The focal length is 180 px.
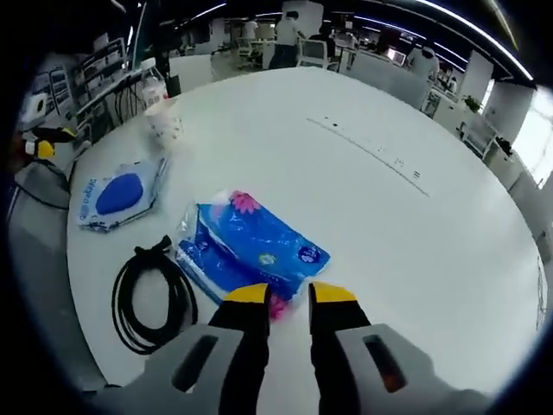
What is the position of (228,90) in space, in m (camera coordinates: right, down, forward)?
(-0.175, -0.354, 0.482)

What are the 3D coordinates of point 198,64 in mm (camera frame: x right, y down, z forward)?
(-918, -1482, 1388)

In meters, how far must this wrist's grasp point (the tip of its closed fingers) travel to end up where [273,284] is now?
0.030

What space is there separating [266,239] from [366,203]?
0.491 feet

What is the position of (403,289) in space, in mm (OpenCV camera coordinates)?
(140, 101, 162)

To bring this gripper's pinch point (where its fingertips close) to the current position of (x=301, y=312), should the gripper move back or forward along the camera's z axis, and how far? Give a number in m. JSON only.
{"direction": "forward", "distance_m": 0.022}

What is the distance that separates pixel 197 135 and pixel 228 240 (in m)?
0.253

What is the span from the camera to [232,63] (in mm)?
3622

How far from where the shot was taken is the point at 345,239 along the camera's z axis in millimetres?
201

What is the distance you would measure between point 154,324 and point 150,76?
1.303ft

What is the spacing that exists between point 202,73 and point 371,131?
2.005 metres

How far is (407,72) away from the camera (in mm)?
598

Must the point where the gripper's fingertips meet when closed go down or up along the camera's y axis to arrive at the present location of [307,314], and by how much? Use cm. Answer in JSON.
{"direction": "down", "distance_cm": 5.0}

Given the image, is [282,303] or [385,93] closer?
[282,303]

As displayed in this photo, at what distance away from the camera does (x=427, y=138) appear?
409mm

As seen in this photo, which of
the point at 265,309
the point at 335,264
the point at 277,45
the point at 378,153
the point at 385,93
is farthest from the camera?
the point at 277,45

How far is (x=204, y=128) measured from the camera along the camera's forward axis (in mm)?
330

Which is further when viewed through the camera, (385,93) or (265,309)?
(385,93)

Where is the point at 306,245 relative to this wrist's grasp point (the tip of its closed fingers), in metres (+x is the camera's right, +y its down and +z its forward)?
(0.010, -0.014, 0.044)

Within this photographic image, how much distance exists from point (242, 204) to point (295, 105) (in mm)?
341

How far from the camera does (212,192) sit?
0.230m

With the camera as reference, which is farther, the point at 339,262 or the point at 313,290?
the point at 339,262

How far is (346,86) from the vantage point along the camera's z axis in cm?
60.0

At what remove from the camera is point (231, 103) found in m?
0.411

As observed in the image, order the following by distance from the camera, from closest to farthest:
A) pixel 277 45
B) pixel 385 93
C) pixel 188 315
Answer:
1. pixel 188 315
2. pixel 385 93
3. pixel 277 45

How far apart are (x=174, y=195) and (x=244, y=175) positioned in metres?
0.106

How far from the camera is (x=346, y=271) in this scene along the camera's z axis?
178mm
